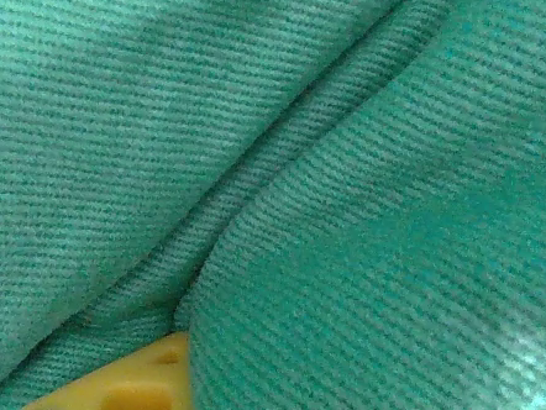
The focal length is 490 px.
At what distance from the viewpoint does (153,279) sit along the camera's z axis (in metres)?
0.07

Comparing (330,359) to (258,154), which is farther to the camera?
(258,154)

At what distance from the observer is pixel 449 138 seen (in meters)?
0.06

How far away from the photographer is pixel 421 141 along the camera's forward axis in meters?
0.06

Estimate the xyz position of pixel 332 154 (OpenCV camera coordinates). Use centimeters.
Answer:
(0.8, -0.7, 6.9)

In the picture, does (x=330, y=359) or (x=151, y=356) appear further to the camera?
(x=151, y=356)

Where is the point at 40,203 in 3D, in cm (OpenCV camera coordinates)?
(-2.9, 0.0, 5.8)

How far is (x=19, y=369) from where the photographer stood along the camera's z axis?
0.07m

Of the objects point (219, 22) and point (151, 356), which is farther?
point (151, 356)

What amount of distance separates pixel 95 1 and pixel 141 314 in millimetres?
50

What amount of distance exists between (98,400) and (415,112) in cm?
5.9

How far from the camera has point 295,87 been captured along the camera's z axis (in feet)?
0.23

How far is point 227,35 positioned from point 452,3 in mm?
32

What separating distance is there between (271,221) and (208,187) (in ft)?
0.03

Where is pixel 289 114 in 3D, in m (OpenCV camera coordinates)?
(0.002, -0.014, 0.073)

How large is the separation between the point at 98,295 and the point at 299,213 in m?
0.03

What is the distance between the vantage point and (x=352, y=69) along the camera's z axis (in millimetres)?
71

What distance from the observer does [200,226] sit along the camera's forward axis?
75mm

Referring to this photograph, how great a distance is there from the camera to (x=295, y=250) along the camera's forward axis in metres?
0.07

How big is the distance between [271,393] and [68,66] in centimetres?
4.3

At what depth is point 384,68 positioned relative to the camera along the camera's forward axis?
7.1 centimetres
